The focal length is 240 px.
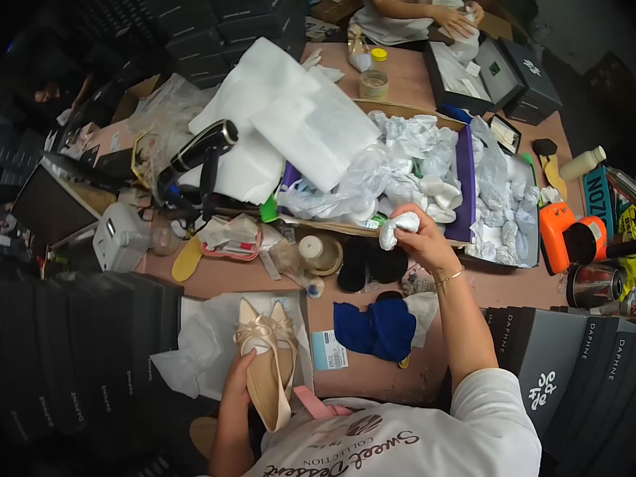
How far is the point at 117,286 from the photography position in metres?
0.412

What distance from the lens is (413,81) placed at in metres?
0.667

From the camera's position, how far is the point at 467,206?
44.4cm

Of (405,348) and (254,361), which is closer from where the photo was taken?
(254,361)

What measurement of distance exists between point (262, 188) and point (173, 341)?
1.652 feet

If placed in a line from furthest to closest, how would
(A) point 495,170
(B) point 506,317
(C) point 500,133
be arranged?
(C) point 500,133, (A) point 495,170, (B) point 506,317

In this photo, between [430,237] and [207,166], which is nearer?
[430,237]

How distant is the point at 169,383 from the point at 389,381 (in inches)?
23.78

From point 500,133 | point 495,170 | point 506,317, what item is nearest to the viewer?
point 506,317

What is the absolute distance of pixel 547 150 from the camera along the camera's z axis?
543 mm

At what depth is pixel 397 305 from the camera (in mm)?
508

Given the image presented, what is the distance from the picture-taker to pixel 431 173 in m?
0.505

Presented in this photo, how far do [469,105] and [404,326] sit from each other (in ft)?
2.285

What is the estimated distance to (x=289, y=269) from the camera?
0.589 m

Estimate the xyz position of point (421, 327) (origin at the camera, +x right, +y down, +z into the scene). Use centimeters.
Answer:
(24.3, 21.1, 51.3)

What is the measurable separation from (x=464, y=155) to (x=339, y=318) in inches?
19.36

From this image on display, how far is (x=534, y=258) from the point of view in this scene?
0.451 meters

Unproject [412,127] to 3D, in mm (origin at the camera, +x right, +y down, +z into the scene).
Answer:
(204, -247, 469)

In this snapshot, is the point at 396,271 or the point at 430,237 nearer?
the point at 430,237

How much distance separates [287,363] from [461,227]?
504 mm

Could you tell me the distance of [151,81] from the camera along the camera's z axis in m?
1.112

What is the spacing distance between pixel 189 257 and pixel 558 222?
1.101 metres

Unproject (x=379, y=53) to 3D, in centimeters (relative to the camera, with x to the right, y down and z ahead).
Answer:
(14.6, -46.5, 46.7)
